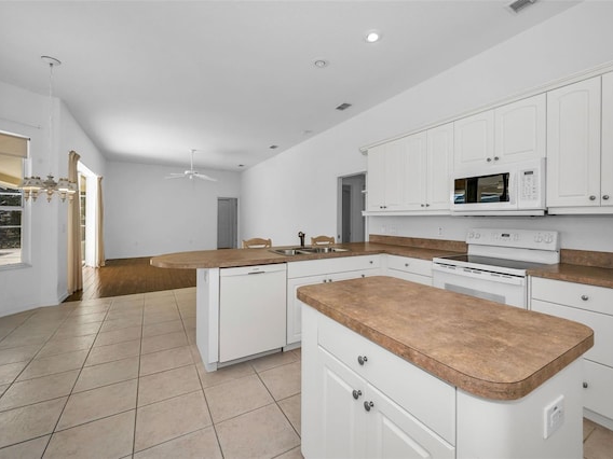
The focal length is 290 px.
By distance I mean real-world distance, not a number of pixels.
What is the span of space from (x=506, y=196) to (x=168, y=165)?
9.00 metres

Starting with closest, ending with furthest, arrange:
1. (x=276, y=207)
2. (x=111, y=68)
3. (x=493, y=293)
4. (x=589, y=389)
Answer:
1. (x=589, y=389)
2. (x=493, y=293)
3. (x=111, y=68)
4. (x=276, y=207)

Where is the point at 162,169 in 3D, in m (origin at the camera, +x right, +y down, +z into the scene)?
(-4.39, -1.84, 9.05)

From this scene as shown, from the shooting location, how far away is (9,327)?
131 inches

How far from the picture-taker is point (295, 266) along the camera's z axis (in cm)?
263

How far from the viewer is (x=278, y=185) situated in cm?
728

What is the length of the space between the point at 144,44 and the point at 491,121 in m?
3.24

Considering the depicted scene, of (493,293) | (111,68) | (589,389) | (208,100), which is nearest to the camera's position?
(589,389)

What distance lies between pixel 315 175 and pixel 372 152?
2.14 m

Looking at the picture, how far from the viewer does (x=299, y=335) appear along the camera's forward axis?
274cm

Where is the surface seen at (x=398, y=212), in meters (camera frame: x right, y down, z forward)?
(1.07, -0.19, 3.29)

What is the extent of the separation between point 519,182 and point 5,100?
5.73 metres

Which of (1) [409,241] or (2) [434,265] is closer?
(2) [434,265]

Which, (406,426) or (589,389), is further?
(589,389)

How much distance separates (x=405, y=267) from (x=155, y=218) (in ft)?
27.1

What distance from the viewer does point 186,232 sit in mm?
9367

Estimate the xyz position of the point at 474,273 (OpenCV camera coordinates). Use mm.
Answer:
(1319, 342, 2220)

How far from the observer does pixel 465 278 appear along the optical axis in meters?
2.29

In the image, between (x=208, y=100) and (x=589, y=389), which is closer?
(x=589, y=389)

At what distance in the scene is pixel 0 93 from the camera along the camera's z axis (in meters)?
3.70

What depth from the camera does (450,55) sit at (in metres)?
2.87

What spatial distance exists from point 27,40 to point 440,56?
3973mm

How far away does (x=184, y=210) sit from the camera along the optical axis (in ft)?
30.7
